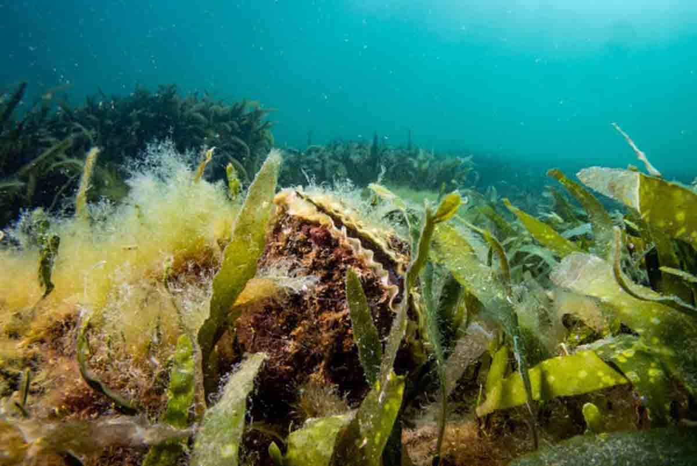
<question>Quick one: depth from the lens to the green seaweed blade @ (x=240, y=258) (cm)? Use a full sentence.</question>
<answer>From where the picture was taken, the green seaweed blade @ (x=240, y=258) is about 23.8 centimeters away.</answer>
